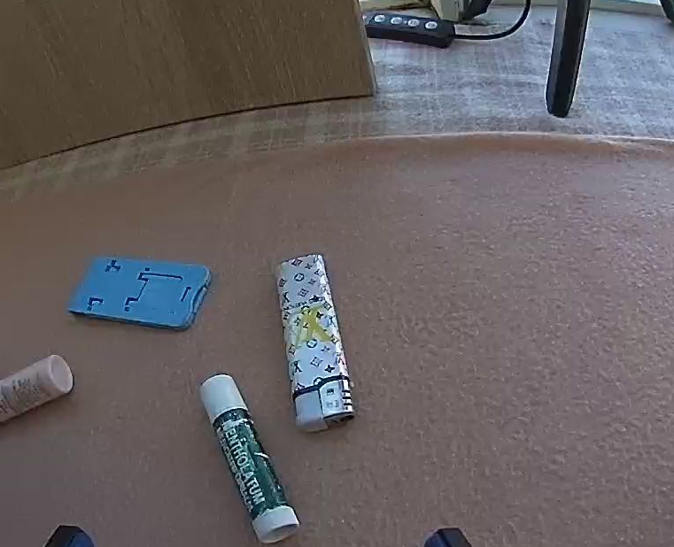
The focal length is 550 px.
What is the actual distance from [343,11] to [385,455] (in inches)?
9.82

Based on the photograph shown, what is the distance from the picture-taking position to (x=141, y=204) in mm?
320

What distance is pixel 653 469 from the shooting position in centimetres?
16.9

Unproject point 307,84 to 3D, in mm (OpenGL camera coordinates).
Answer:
(-15, 123, -339)

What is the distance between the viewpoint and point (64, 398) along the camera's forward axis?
0.242 meters

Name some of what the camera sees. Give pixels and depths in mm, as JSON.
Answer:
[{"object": "stand", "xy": [139, 293], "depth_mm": 266}, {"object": "lip balm", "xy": [250, 457], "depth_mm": 189}, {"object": "lighter", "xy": [312, 342], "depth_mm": 220}, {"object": "power strip", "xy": [409, 27], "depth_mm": 369}, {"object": "bottle", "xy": [30, 386], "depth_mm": 229}]

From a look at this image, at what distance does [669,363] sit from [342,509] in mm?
145

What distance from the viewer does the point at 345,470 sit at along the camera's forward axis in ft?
0.636

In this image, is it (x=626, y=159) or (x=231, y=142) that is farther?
(x=231, y=142)

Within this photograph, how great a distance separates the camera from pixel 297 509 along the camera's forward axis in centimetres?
18.8

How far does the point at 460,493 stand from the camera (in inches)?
7.09

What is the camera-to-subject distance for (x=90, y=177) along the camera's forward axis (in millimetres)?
361

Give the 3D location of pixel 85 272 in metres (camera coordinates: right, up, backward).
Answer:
(-0.145, 0.005, -0.296)

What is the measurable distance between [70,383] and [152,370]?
0.046m

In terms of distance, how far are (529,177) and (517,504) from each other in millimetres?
163

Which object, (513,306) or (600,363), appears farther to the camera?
(513,306)

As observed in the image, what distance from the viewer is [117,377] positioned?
0.243 metres

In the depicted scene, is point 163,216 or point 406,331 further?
point 163,216
